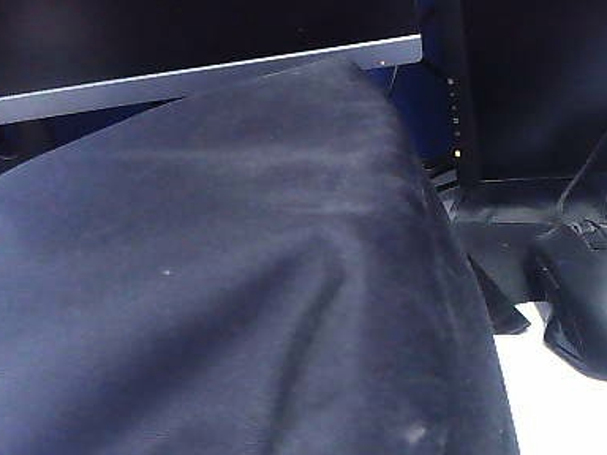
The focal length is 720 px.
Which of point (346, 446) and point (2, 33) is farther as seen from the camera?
point (2, 33)

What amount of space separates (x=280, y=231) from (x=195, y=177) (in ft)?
0.183

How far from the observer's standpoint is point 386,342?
0.146 metres

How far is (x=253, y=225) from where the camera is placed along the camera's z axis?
0.189m

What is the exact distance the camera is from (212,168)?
233 mm

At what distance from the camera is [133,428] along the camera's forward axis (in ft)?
0.539

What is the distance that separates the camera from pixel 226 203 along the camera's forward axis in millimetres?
207

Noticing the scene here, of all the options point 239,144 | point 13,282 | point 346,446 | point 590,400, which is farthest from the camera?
point 590,400

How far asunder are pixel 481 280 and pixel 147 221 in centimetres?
28.5

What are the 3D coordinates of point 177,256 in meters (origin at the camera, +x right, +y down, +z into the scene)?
(-0.032, 0.008, 0.189)

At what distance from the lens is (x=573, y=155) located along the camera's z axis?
486 millimetres

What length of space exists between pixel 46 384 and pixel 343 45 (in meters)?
0.318

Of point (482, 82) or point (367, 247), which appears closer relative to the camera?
point (367, 247)

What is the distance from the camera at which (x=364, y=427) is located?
0.131 metres

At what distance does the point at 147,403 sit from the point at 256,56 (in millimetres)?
319

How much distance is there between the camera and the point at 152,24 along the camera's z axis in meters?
0.443

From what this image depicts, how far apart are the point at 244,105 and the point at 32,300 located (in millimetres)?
126

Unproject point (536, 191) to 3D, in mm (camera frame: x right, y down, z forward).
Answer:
(168, -26, 504)

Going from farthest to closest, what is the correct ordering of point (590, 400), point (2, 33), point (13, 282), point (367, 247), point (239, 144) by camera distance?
point (2, 33)
point (590, 400)
point (239, 144)
point (13, 282)
point (367, 247)

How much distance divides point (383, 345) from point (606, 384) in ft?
0.807

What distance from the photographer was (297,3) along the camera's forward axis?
0.436 metres

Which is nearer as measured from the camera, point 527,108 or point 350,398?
point 350,398

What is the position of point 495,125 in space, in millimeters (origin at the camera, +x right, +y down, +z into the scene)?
(132, -71, 486)
